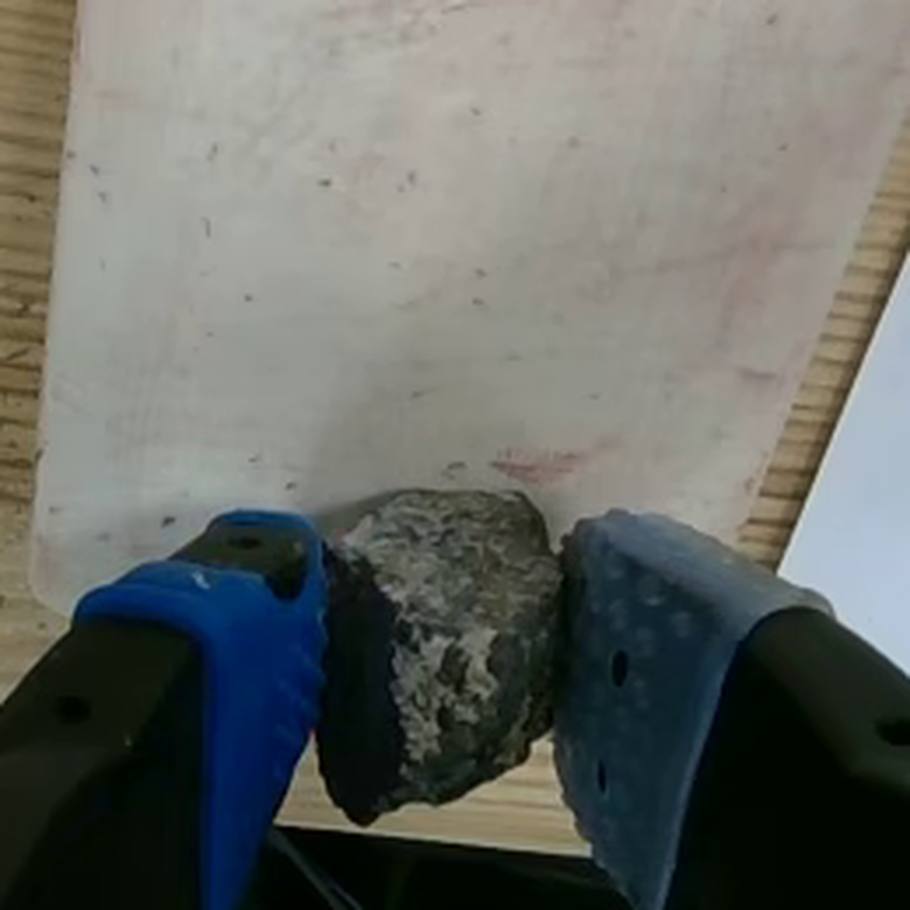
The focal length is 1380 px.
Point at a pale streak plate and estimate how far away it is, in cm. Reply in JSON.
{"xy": [523, 78], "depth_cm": 10.7}
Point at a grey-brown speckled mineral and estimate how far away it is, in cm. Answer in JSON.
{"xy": [442, 631], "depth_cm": 13.7}
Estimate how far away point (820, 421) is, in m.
0.131
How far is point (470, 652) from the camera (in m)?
0.137
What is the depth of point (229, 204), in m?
0.111
